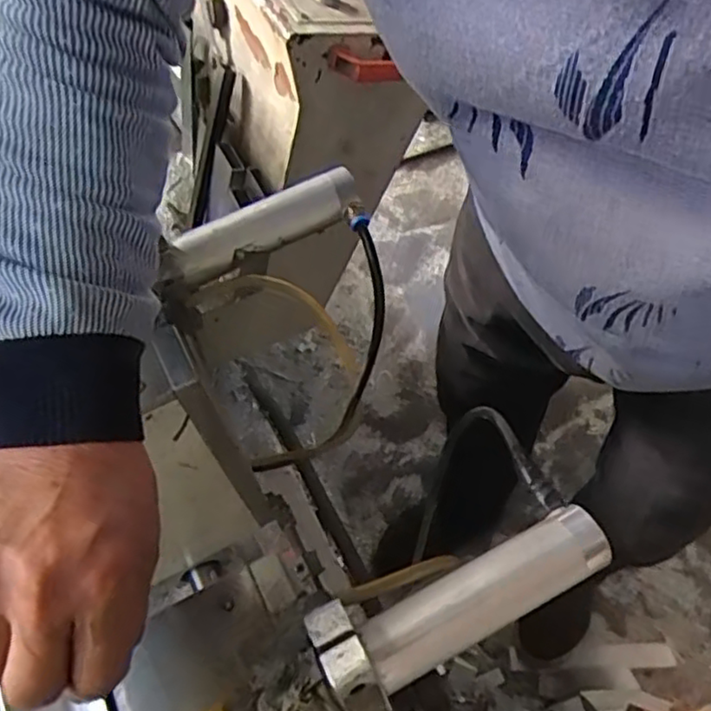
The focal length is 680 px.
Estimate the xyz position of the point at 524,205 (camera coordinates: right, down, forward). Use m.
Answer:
(0.085, -0.075, 0.342)

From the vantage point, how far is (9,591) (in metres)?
0.261

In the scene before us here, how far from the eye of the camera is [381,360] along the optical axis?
142.7 cm

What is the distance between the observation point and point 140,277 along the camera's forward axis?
350 millimetres

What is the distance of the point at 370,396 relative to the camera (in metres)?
1.394

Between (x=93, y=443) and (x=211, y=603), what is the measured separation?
5.27 inches

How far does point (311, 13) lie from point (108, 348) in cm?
58.4

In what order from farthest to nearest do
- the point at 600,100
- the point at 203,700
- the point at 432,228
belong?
the point at 432,228 > the point at 203,700 > the point at 600,100

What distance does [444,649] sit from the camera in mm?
345

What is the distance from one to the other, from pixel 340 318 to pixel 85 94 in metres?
1.153

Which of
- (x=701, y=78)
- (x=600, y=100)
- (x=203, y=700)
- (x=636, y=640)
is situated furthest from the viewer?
(x=636, y=640)

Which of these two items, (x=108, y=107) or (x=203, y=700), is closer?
(x=108, y=107)

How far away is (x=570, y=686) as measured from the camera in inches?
42.71

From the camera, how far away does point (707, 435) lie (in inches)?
24.82

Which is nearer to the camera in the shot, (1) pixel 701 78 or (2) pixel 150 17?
(1) pixel 701 78

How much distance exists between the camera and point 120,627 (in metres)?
0.280

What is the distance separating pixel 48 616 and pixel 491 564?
0.213 metres

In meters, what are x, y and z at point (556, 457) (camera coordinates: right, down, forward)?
(0.382, 0.194, 1.287)

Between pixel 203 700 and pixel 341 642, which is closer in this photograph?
pixel 341 642

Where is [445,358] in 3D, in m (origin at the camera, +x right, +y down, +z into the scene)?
(0.114, 0.004, 0.858)

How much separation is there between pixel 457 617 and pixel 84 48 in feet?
1.090

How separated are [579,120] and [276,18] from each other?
1.968 feet

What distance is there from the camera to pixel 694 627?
113.5 centimetres
